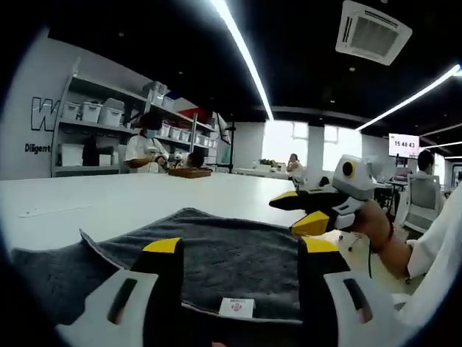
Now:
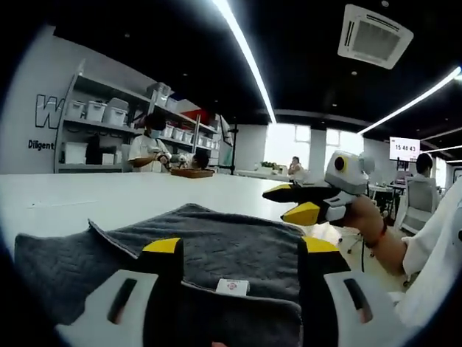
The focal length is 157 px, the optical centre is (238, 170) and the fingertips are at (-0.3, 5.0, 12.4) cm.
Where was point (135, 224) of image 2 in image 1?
[130, 233]
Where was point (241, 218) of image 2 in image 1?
[242, 223]
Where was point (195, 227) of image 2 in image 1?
[193, 235]
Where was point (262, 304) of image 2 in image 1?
[270, 325]
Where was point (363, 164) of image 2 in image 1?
[371, 168]
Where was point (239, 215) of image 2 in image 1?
[240, 220]
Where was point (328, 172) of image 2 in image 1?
[335, 177]
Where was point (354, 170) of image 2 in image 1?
[362, 175]
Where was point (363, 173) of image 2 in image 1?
[371, 177]
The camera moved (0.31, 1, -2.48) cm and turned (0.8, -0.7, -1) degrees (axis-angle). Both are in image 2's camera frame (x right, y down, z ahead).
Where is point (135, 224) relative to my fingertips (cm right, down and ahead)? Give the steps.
Match in image 1: (130, 233)
Lens distortion: too large to triangulate
Depth by eye ≈ 25.4 cm
Right of the camera ≈ -20.8 cm
Down from the camera ≈ 10.9 cm
Offset = (right, down, depth) − fingertips = (-20.8, 10.9, 25.4) − (-0.3, 5.0, 12.4) = (-20.5, 5.9, 13.0) cm
Between the fingers? no
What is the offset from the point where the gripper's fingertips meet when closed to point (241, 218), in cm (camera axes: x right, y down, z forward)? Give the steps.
Match in image 1: (242, 223)
Lens distortion: small
Without the rotation = (242, 223) rotated by (-0.8, 0.7, 1) degrees = (243, 226)
Shift in y = 226 − 218 = 8 px, too small to triangulate
Depth by eye ≈ 37.2 cm
Right of the camera ≈ 0.7 cm
Down from the camera ≈ 11.7 cm
Offset = (right, down, depth) − fingertips = (0.7, 11.7, 37.2) − (-0.3, 5.0, 12.4) = (1.0, 6.7, 24.8) cm
Between the fingers? no
